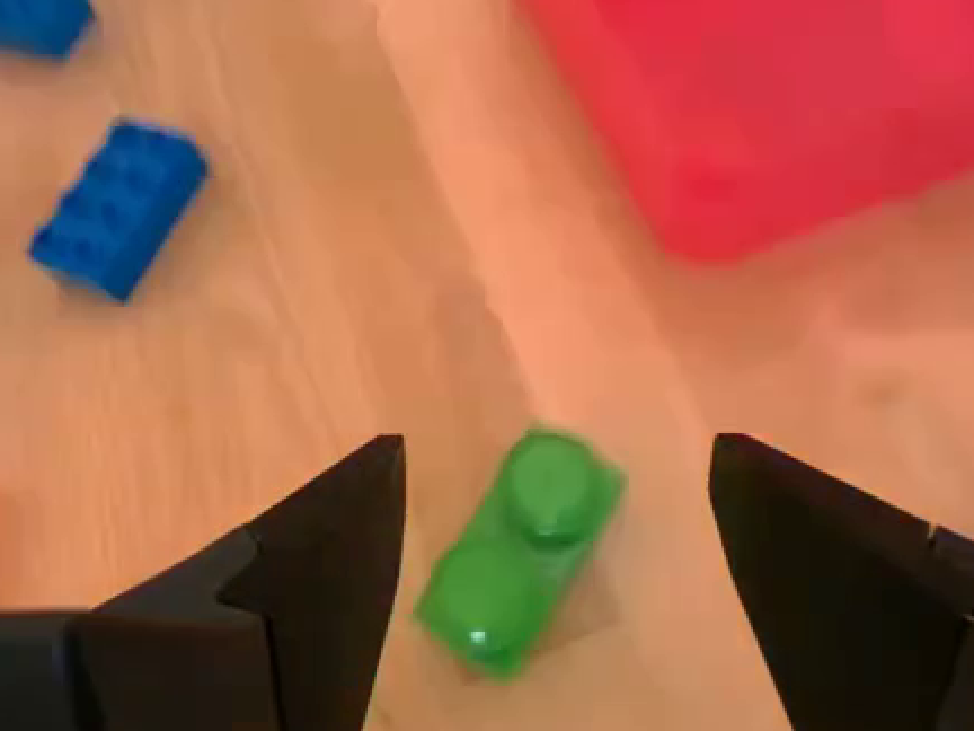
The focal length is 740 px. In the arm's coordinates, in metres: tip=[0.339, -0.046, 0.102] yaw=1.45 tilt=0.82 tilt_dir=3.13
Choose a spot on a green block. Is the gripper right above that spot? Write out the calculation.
Green block: at (519, 553)
Where the gripper would land: (568, 549)
Offset right in the picture ≈ -0.012 m
Offset up in the picture ≈ -0.001 m
Picture right, in the arm's axes = (cos(yaw), sin(yaw)) = (cos(1.45), sin(1.45)) = (0.121, 0.993)
Picture up, in the arm's axes = (-sin(yaw), cos(yaw)) = (-0.993, 0.121)
Move = offset right · picture right + offset up · picture up = -0.012 · (0.121, 0.993) + (-0.001) · (-0.993, 0.121) = (0.000, -0.012) m
Target = tip + move = (0.339, -0.046) + (0.000, -0.012) = (0.339, -0.058) m
Length of the move = √(0.000² + (-0.012)²) = 0.012 m
Lined up (within 0.02 m)? 0.012 < 0.02, so yes
